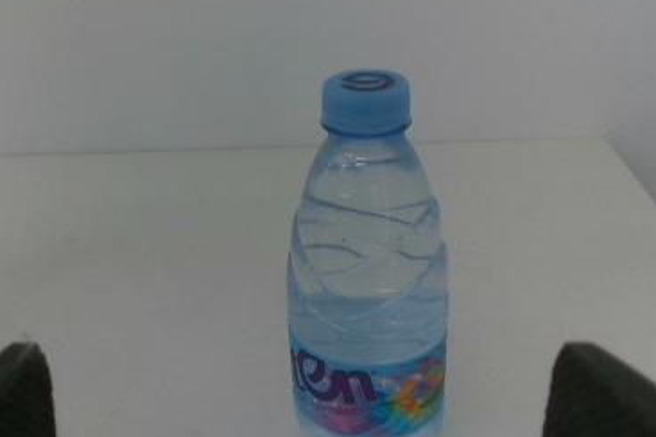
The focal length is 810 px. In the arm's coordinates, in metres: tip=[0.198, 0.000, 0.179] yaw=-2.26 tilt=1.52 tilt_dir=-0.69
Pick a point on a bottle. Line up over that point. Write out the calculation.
Bottle: at (370, 251)
Spot straight below the gripper: below the picture
Gap right in the picture ≈ 0.033 m
Gap up in the picture ≈ 0.168 m
Picture right, in the arm's axes = (cos(yaw), sin(yaw)) = (cos(-2.26), sin(-2.26)) = (-0.636, -0.772)
Picture up, in the arm's axes = (-sin(yaw), cos(yaw)) = (0.772, -0.636)
Move = gap right * picture right + gap up * picture up = 0.033 * (-0.636, -0.772) + 0.168 * (0.772, -0.636) = (0.109, -0.132) m
Target = tip + move = (0.198, 0.000) + (0.109, -0.132) = (0.307, -0.132) m
Length of the move = sqrt(0.109^2 + (-0.132)^2) = 0.171 m
Already lined up (within 0.02 m)? 0.171 >= 0.02, so no
